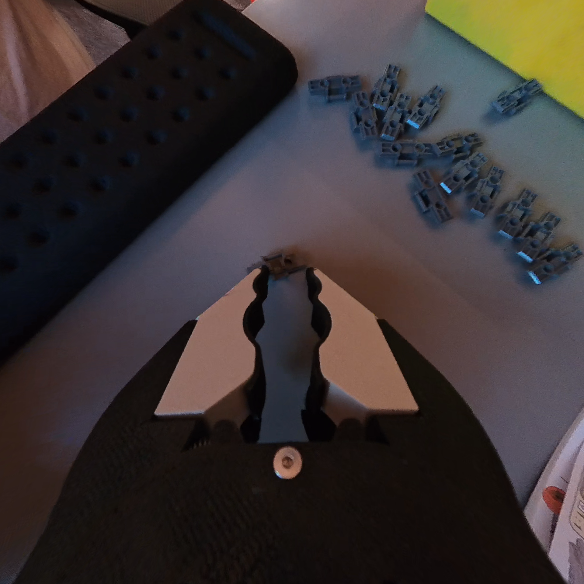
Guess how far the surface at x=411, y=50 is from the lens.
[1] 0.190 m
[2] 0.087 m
1
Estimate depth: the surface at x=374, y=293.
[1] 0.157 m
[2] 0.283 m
1
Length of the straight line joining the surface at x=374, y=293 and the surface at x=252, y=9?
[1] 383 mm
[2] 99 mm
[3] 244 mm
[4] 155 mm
3
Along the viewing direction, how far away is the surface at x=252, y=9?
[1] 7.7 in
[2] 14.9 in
1
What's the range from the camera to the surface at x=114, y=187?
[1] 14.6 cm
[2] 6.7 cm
1
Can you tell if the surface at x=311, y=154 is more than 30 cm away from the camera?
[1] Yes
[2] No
2
